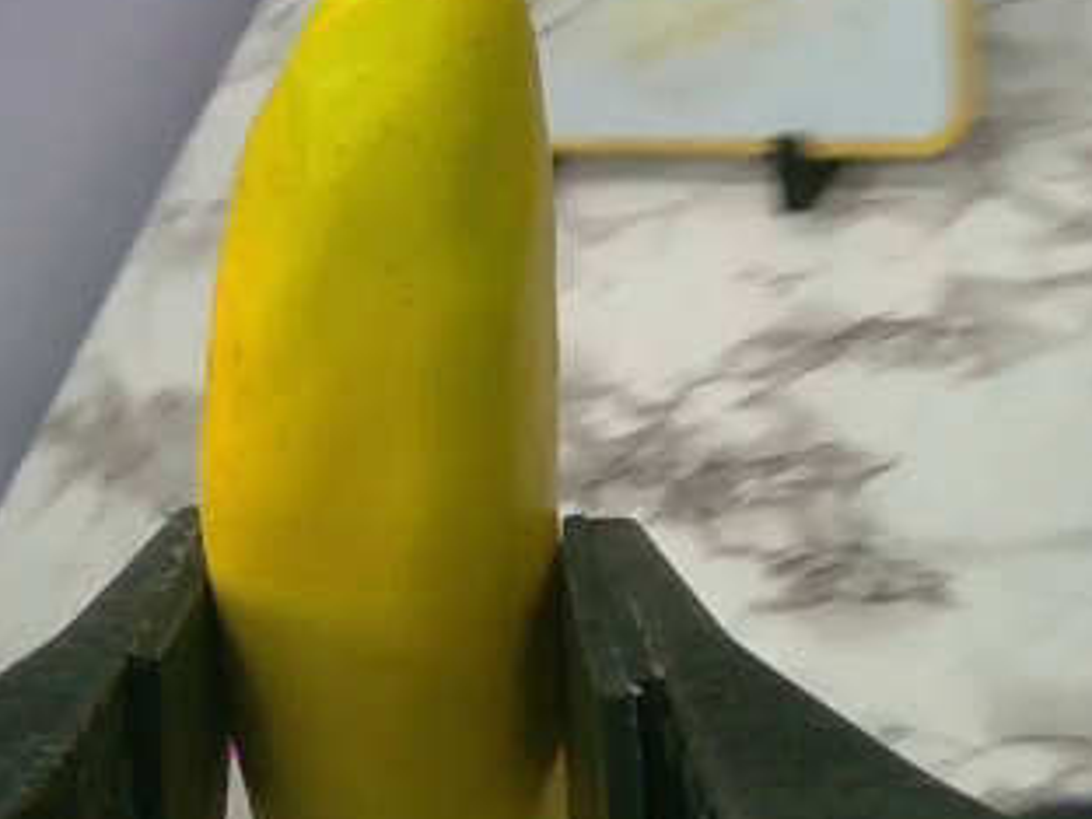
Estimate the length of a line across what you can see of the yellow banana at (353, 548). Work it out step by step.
Physical span: about 2.8 cm
Edges: (206, 560), (555, 534)
Span in the image = sqrt((555 - 206)^2 + (560 - 534)^2) = 350 px
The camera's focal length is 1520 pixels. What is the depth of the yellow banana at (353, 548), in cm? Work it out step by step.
Distance = focal length * physical span / span in the image = 1520 * 2.8 / 350 = 12.2 cm
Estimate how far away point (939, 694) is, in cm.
46.8
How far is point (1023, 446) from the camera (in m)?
0.490
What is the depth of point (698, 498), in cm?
55.7
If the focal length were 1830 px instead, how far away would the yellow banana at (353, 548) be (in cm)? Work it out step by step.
Distance = focal length * physical span / span in the image = 1830 * 2.8 / 350 = 14.6 cm
